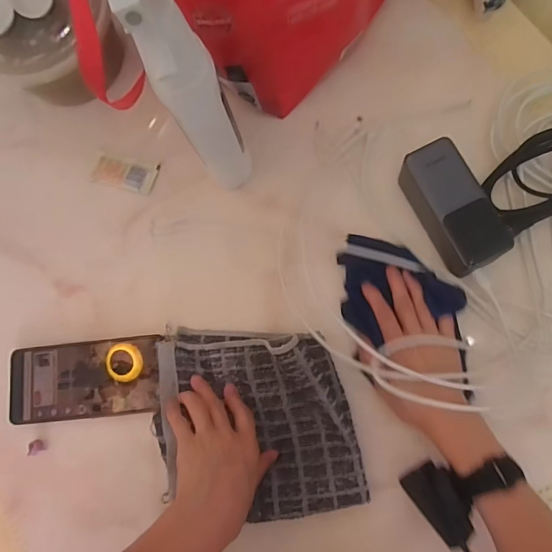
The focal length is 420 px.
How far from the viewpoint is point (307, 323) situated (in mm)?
433

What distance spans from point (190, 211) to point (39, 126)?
0.727 feet

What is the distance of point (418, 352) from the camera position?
1.254ft

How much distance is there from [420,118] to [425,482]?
1.236 ft

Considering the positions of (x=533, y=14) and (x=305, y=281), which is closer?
(x=305, y=281)

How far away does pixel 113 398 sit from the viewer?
0.447m

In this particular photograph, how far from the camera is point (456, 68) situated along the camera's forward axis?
474 millimetres

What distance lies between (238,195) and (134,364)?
211 millimetres

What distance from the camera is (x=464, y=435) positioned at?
348mm

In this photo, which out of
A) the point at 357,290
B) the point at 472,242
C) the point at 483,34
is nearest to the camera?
the point at 472,242

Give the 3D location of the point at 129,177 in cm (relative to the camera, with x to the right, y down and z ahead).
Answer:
(-16.5, -11.2, 50.9)

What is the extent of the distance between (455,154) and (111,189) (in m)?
0.376

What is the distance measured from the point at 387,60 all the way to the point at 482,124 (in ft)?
0.433

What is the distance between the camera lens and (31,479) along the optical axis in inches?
17.72

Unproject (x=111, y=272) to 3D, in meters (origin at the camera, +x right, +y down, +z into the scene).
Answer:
(-0.179, -0.003, 0.489)

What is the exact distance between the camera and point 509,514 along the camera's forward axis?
30.6 centimetres

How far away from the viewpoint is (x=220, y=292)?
462mm

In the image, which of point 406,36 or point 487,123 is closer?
point 487,123

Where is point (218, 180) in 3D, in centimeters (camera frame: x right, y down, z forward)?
(-6.0, -10.5, 48.4)

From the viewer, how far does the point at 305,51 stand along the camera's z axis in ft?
1.384

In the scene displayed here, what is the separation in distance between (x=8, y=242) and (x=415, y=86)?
49.6 cm

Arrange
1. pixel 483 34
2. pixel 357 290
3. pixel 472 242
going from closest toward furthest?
pixel 472 242
pixel 357 290
pixel 483 34
